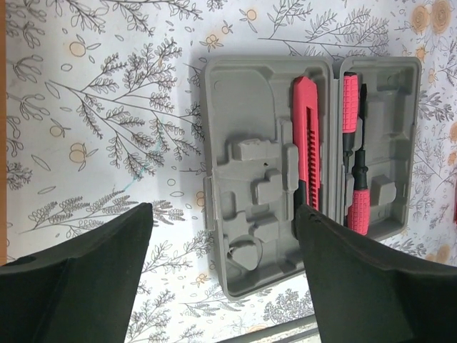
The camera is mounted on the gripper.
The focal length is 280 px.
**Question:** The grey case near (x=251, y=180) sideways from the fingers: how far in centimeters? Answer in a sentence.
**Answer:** Taken left-right from the claw, the grey case is located 2.3 centimetres to the right.

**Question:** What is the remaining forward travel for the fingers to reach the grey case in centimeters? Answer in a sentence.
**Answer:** Along the tool axis, the grey case sits beyond the tool tip by 7.1 centimetres.

